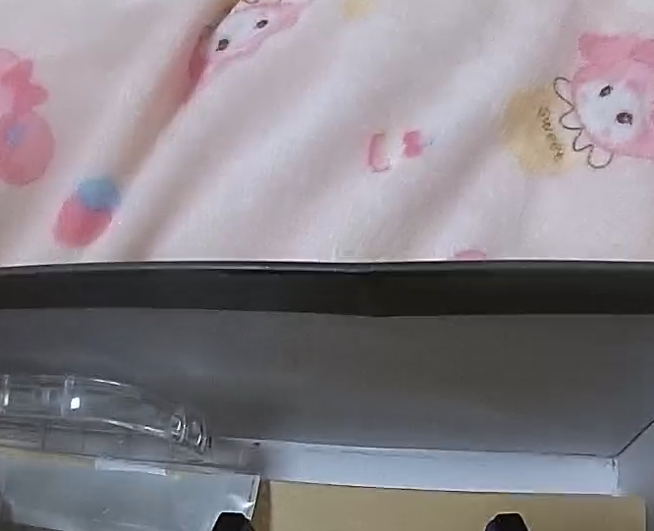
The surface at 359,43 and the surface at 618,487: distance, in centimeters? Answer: 19.8 centimeters or so.
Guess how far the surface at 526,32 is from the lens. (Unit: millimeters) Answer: 244 millimeters from the camera.
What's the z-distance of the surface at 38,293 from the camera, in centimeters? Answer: Looks like 11.7 centimeters.
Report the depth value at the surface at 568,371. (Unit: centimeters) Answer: Around 12.1 centimeters.
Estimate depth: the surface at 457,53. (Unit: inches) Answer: Somewhere near 9.5 inches.
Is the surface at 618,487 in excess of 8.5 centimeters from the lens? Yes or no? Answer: yes
